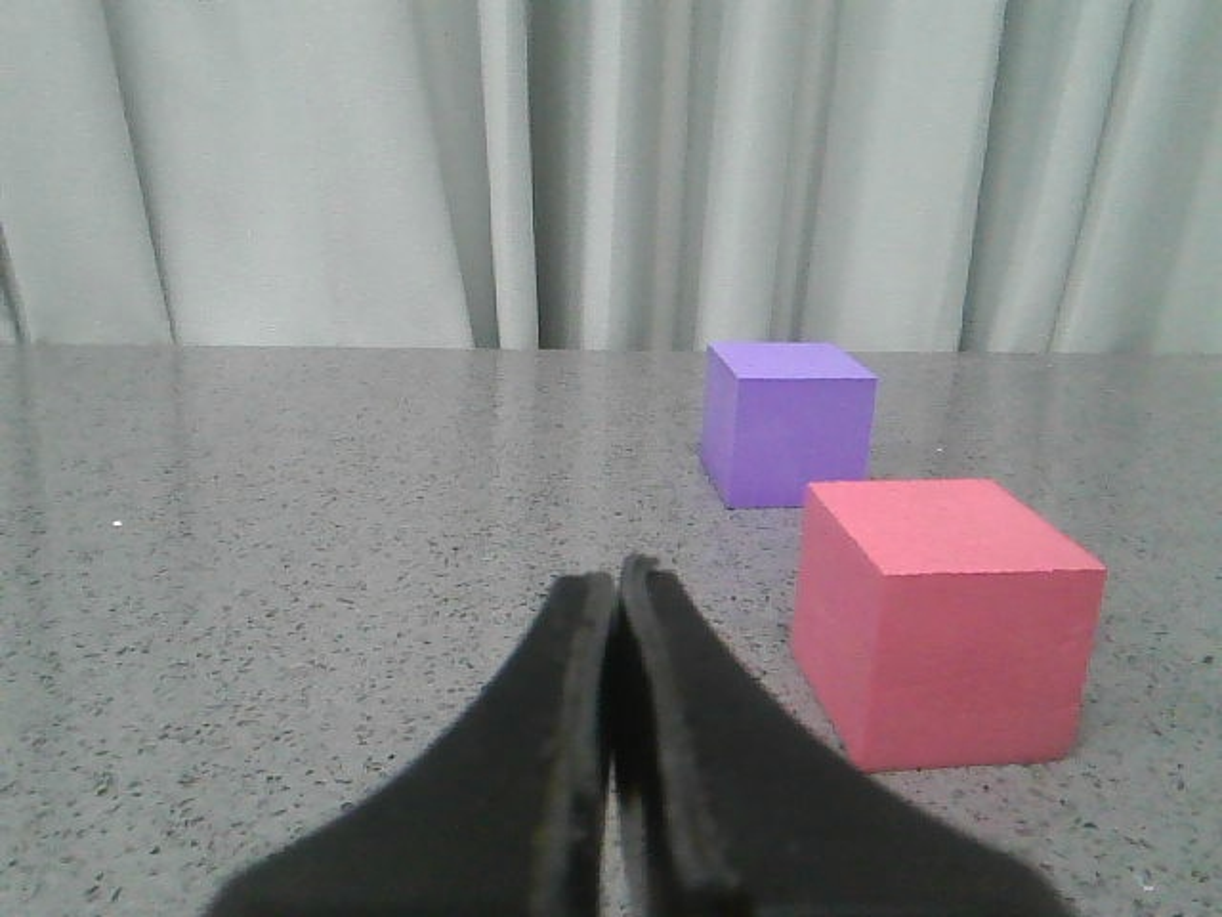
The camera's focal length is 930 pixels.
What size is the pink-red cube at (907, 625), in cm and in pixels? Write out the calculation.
Real size ≈ 8.5 cm
Opposite edges: (793, 625), (1095, 625)
Apparent size = 1095 − 793 = 302 px
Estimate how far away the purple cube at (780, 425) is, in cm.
43.2
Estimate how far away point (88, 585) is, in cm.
32.8
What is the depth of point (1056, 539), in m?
0.253
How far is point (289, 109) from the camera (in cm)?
59.5
